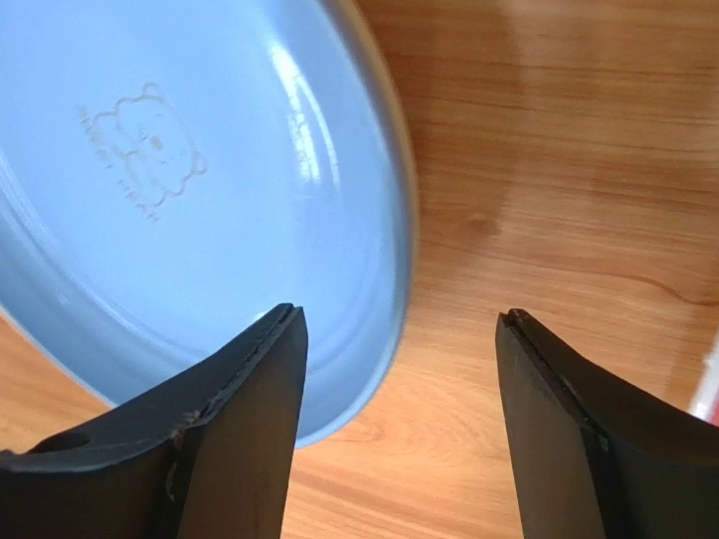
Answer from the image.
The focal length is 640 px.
I need to know whether the light blue plate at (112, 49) is less than 20 centimetres from the hand's fingertips.
=> yes
Is the small bear drawing positioned to the left or right of the gripper in this frame?
=> left
How far does the hand need to go straight ahead to be even with the small bear drawing?
=> 7.4 centimetres
